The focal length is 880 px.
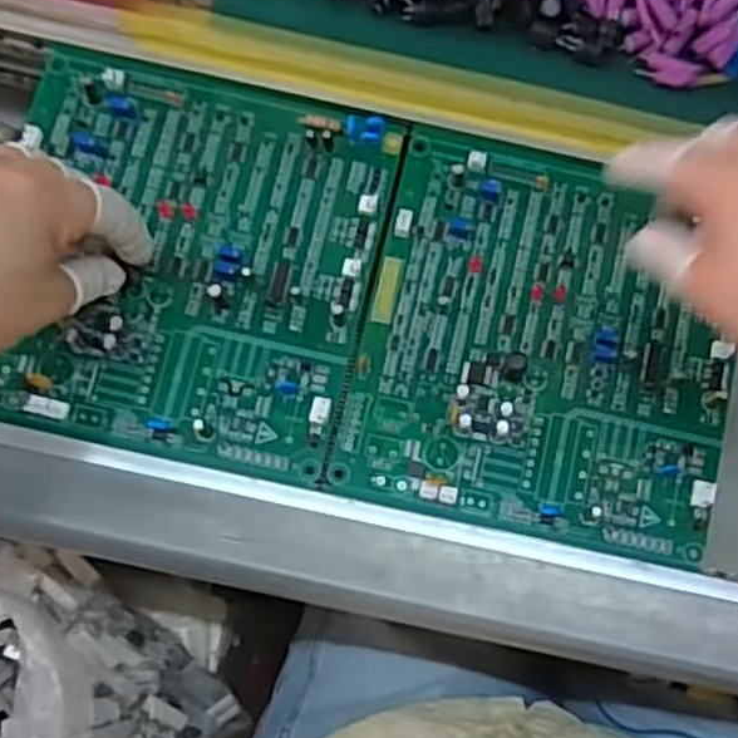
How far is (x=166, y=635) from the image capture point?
0.58 metres

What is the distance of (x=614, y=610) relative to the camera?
1.237ft

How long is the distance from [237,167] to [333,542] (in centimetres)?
19.2

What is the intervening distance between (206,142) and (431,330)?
0.478ft

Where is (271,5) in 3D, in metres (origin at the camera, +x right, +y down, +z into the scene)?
(-0.045, -0.176, 0.467)

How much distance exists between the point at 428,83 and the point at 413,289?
101 millimetres

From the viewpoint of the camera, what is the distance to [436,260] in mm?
437

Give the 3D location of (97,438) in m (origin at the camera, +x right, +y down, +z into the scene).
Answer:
(-0.123, 0.034, 0.415)

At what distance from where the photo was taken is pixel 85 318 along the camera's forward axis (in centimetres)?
42.9

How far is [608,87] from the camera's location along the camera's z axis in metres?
0.45

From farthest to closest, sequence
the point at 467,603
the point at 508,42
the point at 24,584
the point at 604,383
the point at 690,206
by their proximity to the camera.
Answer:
the point at 24,584 > the point at 508,42 > the point at 604,383 > the point at 467,603 > the point at 690,206

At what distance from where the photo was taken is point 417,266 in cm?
43.6

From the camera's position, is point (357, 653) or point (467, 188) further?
point (357, 653)

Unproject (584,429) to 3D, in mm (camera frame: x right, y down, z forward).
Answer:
(103, 30, 410)

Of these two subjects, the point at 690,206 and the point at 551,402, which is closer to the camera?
the point at 690,206

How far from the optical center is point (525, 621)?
1.241 ft

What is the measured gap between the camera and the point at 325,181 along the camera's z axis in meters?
0.45

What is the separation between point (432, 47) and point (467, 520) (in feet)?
0.78

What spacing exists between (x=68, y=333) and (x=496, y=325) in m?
0.20

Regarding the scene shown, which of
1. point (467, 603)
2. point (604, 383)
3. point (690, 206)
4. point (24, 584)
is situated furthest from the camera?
point (24, 584)

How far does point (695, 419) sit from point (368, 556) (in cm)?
16.9

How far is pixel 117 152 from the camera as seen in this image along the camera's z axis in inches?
18.03
